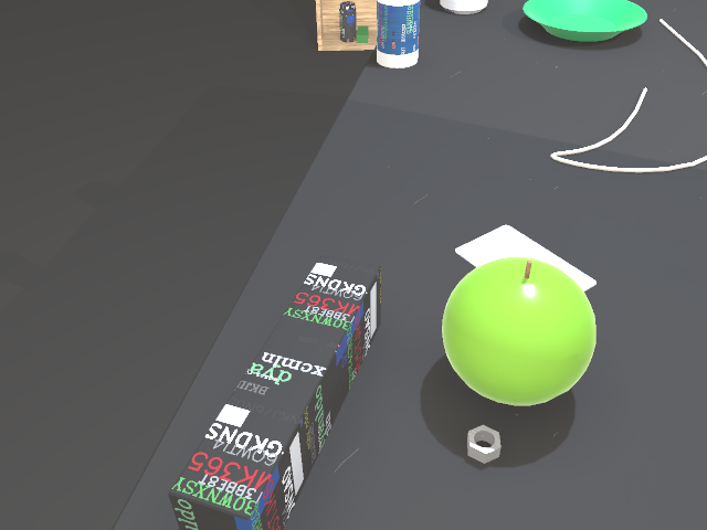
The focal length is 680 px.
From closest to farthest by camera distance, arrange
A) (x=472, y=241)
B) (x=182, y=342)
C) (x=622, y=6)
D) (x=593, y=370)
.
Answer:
(x=593, y=370) → (x=472, y=241) → (x=622, y=6) → (x=182, y=342)

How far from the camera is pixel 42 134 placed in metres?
2.154

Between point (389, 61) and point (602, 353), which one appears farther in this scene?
point (389, 61)

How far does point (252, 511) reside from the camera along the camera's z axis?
281 mm

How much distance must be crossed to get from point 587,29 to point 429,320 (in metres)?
0.553

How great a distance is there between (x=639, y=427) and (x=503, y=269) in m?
0.114

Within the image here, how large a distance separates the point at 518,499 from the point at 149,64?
2550 millimetres

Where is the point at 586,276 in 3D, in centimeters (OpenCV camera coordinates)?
(15.9, 0.8, 46.7)

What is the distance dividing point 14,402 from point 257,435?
1.172 meters

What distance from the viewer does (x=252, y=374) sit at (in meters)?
0.339

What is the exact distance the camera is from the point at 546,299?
1.119 ft

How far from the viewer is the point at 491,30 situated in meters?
0.838

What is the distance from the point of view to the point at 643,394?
38.6cm

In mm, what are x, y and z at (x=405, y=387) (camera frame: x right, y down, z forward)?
(30, 70, 394)

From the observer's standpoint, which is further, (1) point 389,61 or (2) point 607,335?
(1) point 389,61

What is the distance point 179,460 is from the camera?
0.358 m

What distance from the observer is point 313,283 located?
393mm
